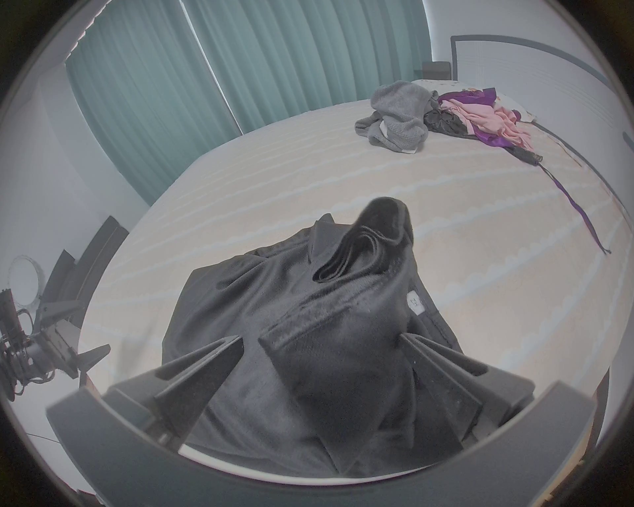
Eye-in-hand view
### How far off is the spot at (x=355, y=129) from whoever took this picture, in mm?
I'd estimate 391 millimeters.

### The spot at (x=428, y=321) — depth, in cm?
11.4 centimeters or so.

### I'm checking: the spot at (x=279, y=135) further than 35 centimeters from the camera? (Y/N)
Y

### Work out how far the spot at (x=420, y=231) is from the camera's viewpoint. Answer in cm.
I'd say 17.1 centimeters.

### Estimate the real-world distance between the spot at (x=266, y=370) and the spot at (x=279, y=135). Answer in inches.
Roughly 30.4 inches.

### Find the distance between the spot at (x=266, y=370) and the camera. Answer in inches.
The depth is 4.3 inches.

